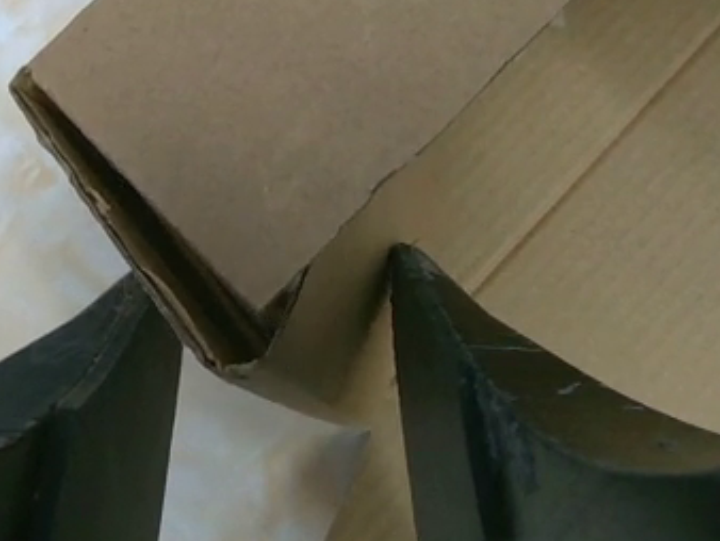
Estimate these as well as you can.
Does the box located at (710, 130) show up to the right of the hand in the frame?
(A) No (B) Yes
B
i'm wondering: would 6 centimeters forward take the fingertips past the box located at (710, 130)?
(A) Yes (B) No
A
